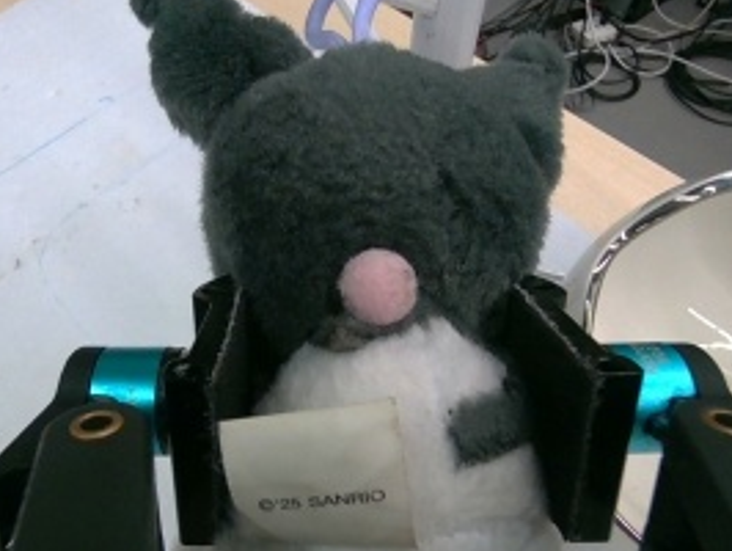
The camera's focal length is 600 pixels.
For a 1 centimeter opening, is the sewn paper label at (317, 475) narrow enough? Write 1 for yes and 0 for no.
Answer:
0
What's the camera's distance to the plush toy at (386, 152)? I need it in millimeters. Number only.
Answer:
79
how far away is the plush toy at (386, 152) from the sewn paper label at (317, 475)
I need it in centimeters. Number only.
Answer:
4.2
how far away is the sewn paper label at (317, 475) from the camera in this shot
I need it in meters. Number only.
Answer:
0.069
